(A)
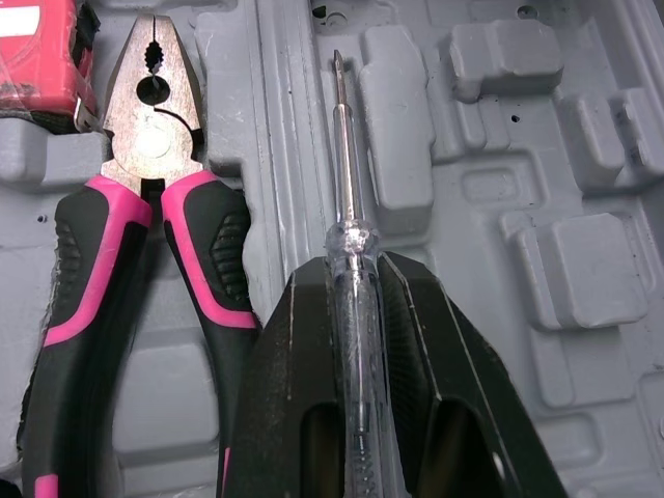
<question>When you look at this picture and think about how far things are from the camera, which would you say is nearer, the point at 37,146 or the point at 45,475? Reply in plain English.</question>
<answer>Of the point at 37,146 and the point at 45,475, the shallower in depth is the point at 45,475.</answer>
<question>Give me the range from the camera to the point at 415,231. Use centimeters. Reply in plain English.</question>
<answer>The camera sees the point at 415,231 at a depth of 12.4 cm.</answer>
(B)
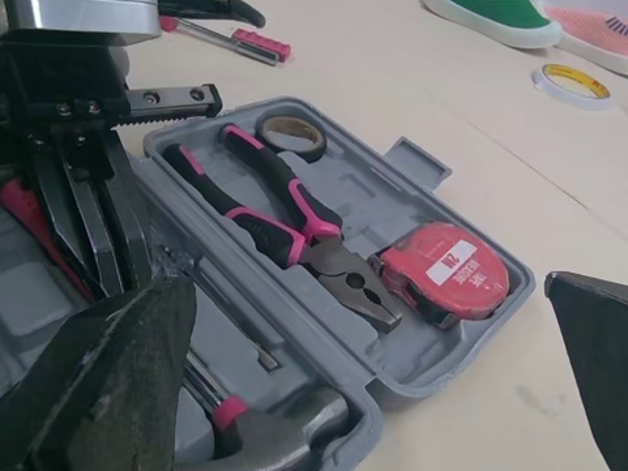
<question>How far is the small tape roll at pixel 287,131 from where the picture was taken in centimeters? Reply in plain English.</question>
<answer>In this image, the depth of the small tape roll at pixel 287,131 is roughly 33.2 cm.</answer>
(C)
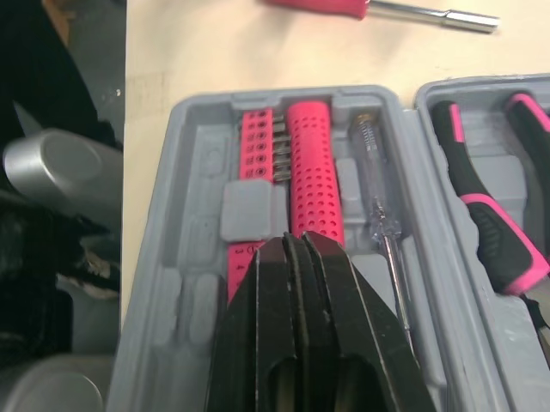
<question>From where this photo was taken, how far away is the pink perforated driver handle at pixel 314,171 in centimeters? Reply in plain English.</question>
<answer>The distance from the camera to the pink perforated driver handle at pixel 314,171 is 15.3 cm.</answer>
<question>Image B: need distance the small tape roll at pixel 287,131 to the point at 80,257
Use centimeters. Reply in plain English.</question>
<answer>Going straight from the small tape roll at pixel 287,131 to the point at 80,257 covers 17.3 cm.</answer>
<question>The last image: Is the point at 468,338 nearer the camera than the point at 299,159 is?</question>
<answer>Yes.</answer>
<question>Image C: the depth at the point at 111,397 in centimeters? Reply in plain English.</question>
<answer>The range from the camera to the point at 111,397 is 11.4 cm.</answer>
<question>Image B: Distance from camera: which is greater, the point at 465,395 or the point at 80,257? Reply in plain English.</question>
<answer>Of the point at 465,395 and the point at 80,257, the more distant from the viewpoint is the point at 465,395.</answer>
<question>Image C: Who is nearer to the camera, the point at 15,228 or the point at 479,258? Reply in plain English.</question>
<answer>Weighing the point at 15,228 against the point at 479,258 for camera distance, the nearer is the point at 479,258.</answer>
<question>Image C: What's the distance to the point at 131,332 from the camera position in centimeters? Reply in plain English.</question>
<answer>The distance from the camera to the point at 131,332 is 12.5 cm.</answer>
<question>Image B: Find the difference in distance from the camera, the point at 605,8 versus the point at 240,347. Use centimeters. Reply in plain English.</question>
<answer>Depth-wise, the point at 605,8 exceeds the point at 240,347 by 46.2 cm.</answer>
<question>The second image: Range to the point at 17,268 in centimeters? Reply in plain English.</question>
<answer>From the lens, the point at 17,268 is about 21.0 cm away.</answer>
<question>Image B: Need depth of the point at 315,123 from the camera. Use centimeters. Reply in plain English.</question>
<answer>Looking through the camera, the point at 315,123 is about 34.1 cm away.</answer>
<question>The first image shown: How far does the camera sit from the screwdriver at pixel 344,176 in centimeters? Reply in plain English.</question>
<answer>The depth of the screwdriver at pixel 344,176 is 11.4 cm.</answer>
